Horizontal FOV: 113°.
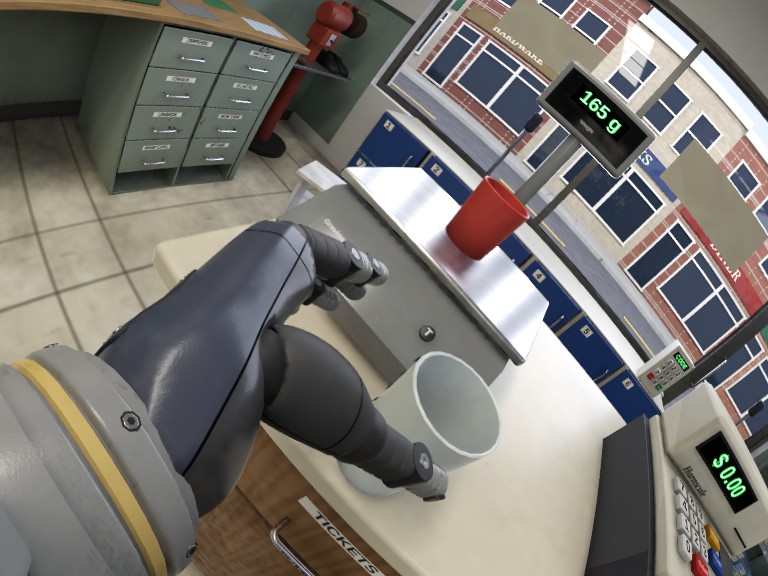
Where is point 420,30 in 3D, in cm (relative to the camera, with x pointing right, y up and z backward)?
(26.2, 184.9, -236.6)

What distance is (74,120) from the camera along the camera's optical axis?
152.7 cm

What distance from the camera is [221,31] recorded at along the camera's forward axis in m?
1.179

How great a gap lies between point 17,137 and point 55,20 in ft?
1.975

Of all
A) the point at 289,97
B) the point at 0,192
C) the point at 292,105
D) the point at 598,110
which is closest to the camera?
the point at 598,110

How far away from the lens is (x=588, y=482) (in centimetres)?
51.8

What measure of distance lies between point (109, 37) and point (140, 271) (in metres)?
1.129

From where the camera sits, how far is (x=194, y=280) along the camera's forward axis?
0.098 metres

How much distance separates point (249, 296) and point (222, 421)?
0.117 feet

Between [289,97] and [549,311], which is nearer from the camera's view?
[549,311]

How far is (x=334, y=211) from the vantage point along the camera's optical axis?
17.61 inches

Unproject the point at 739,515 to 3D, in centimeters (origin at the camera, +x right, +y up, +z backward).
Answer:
(62.3, -39.9, -39.1)

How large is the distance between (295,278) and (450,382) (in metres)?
0.233

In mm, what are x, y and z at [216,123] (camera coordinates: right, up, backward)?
(-785, 771, -1598)

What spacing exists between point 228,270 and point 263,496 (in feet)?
1.355

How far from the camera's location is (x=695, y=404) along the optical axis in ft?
1.586

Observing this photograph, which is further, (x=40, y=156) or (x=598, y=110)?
(x=40, y=156)

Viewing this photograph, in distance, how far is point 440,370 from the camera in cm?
31.4

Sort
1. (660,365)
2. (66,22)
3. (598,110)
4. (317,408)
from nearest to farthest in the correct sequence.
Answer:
(317,408)
(598,110)
(66,22)
(660,365)

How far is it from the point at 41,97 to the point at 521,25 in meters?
2.887

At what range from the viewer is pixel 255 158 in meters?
2.352

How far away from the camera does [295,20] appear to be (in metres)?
2.187

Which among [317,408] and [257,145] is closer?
[317,408]
